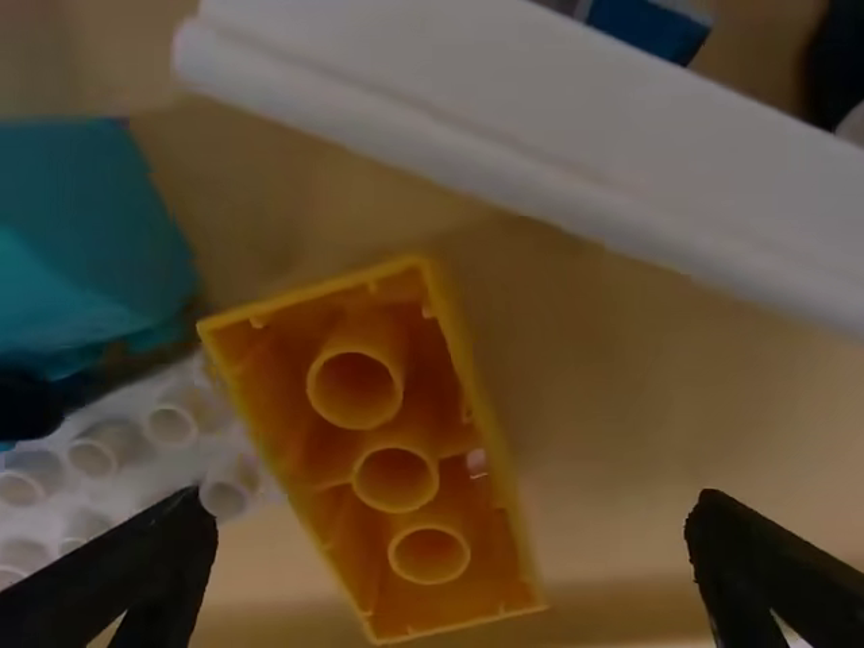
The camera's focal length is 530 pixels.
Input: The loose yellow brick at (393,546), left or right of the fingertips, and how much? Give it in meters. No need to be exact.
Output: Close to 0.01 m to the left.
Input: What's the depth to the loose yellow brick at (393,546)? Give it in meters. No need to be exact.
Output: I'd say 0.09 m.
